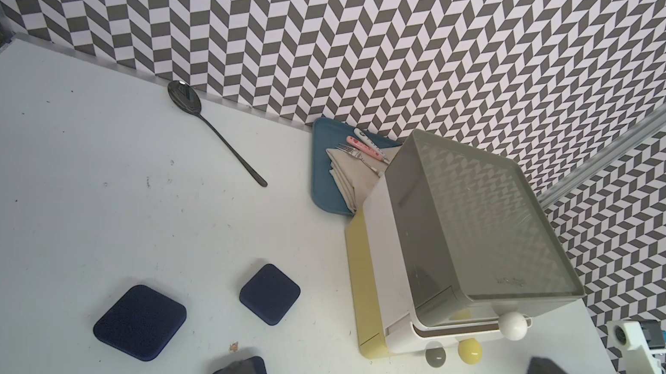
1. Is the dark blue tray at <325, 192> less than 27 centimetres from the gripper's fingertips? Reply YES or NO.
NO
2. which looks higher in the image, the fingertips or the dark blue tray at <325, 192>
the dark blue tray at <325, 192>
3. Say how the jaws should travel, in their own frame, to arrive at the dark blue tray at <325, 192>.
8.8 centimetres to the left, 12.1 centimetres down, 39.3 centimetres forward
